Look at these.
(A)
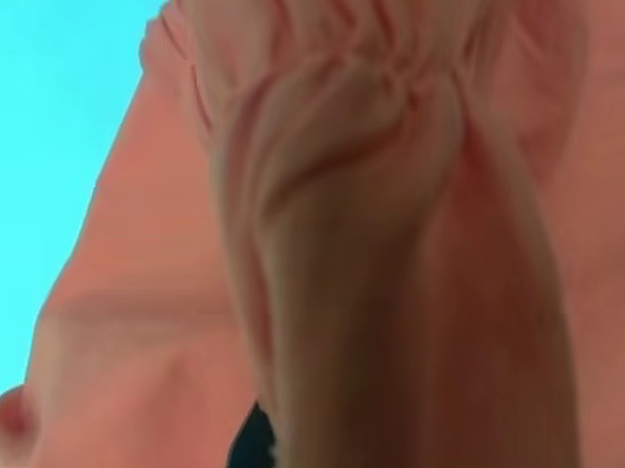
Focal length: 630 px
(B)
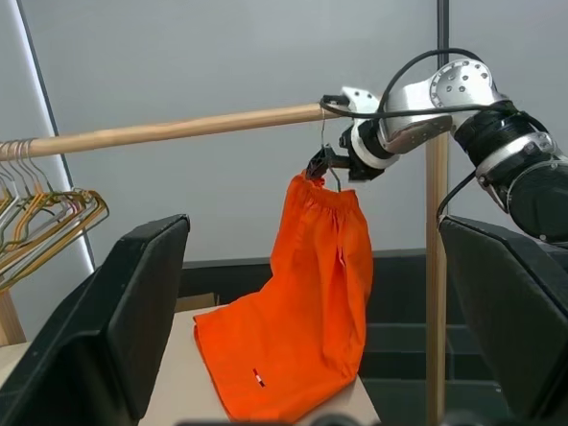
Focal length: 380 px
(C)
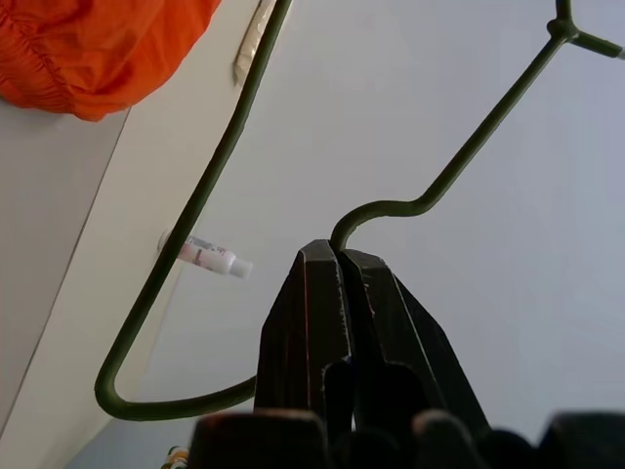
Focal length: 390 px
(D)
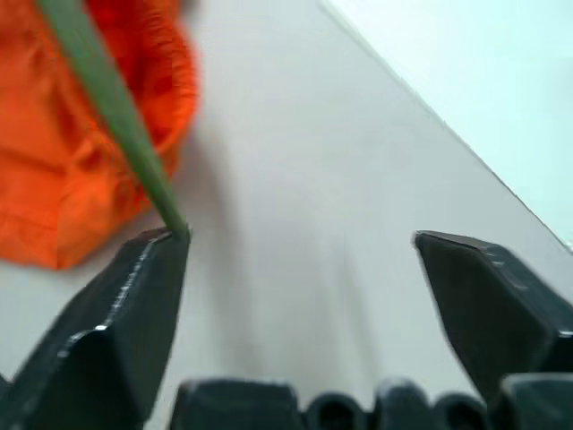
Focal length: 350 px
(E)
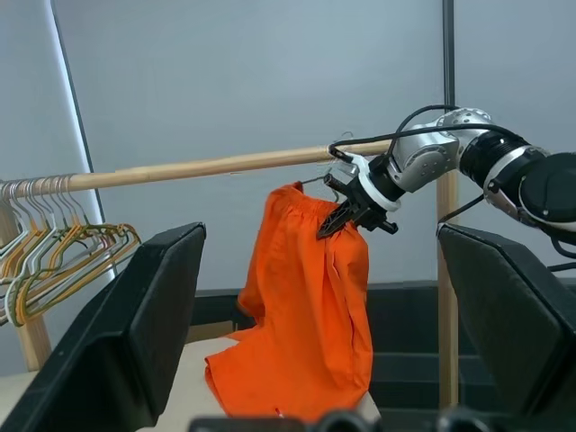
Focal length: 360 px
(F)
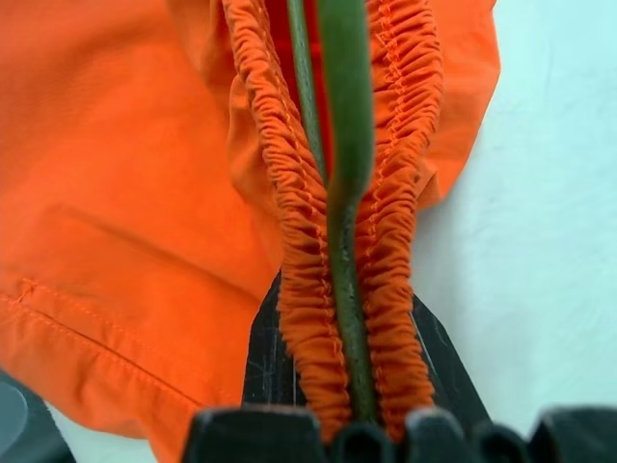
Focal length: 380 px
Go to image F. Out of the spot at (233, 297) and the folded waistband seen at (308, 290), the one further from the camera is the spot at (233, 297).
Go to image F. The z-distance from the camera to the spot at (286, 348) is 6.2 centimetres.
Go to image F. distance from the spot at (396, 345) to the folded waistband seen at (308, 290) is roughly 1.7 centimetres
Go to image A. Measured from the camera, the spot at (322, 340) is 8.0 centimetres away.
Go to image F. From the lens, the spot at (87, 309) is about 12.3 centimetres away.
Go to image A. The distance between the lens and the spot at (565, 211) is 13.2 centimetres.
